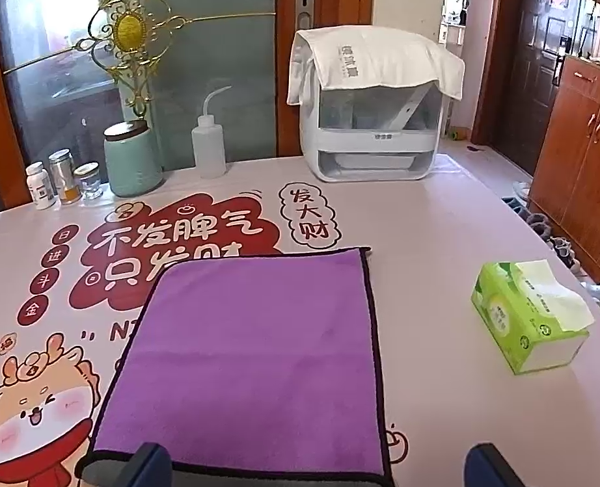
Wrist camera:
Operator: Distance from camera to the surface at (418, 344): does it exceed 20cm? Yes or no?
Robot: yes
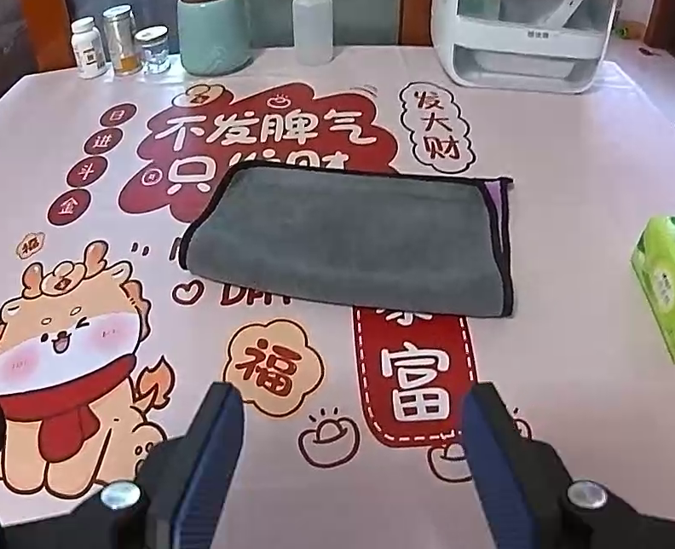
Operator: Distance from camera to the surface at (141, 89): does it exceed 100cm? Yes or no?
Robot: no
